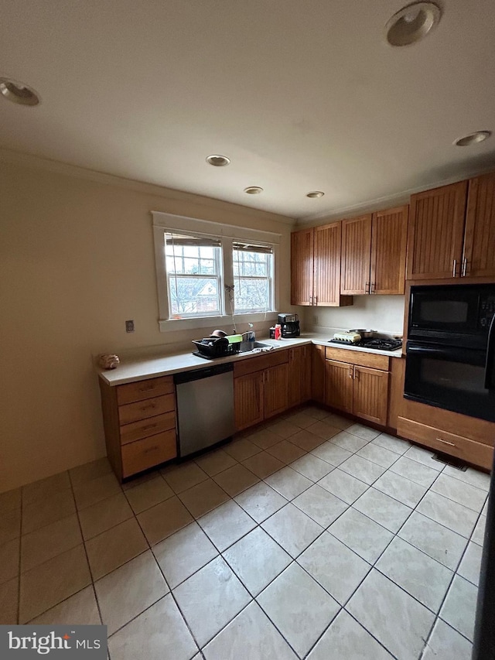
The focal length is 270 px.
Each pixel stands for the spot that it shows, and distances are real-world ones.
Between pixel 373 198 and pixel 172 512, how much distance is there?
140 inches

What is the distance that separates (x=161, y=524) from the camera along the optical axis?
177cm

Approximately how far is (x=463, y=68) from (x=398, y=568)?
8.19 ft

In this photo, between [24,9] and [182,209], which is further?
[182,209]

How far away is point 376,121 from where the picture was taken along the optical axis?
1.62 meters

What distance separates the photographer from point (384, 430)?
2869 mm

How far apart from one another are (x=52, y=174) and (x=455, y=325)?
11.2 ft

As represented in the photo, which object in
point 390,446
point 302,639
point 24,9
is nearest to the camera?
point 24,9

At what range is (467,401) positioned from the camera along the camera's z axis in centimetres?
221

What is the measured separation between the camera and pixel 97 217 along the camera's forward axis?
2.33 metres

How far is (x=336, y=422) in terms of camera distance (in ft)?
10.2

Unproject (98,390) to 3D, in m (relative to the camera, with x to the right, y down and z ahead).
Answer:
(-1.34, 0.54, 2.44)

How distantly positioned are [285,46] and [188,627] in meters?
2.56

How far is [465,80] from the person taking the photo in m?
1.31

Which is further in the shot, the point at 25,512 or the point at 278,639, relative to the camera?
the point at 25,512

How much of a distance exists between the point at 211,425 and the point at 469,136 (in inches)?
116

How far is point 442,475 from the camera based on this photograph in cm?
219

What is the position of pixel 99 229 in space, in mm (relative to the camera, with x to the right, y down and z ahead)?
(-1280, -869, 2344)

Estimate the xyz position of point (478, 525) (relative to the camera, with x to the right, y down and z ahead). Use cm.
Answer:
(144, 122, 170)

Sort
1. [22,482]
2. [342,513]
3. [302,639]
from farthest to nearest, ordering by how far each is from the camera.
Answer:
[22,482]
[342,513]
[302,639]

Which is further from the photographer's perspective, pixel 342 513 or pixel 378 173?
pixel 378 173

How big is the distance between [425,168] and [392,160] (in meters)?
0.38

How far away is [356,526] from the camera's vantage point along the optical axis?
172cm
